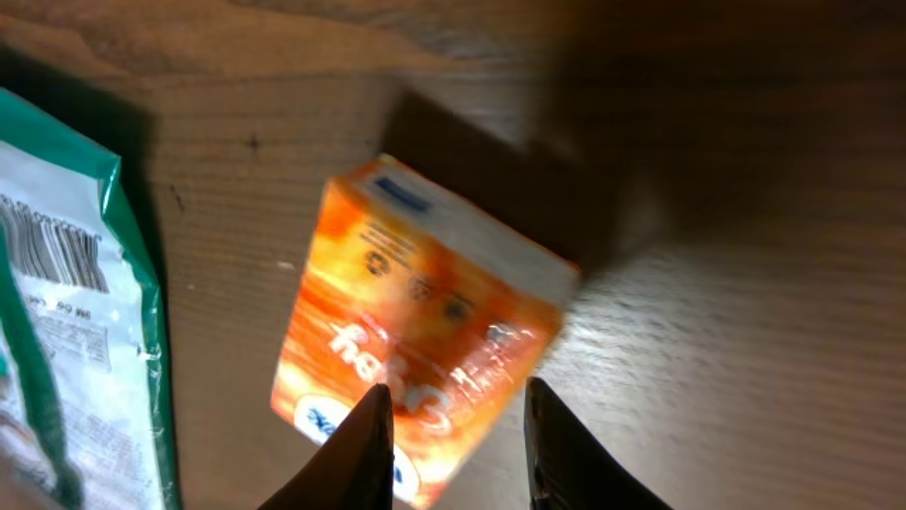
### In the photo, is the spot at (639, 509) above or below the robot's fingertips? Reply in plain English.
The spot at (639, 509) appears below the robot's fingertips in the photo.

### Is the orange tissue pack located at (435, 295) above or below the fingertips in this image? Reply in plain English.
The orange tissue pack located at (435, 295) appears above the fingertips in the image.

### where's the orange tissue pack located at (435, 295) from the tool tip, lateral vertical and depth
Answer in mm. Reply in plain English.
Roughly 2 millimeters to the left, 28 millimeters up and 4 millimeters forward.

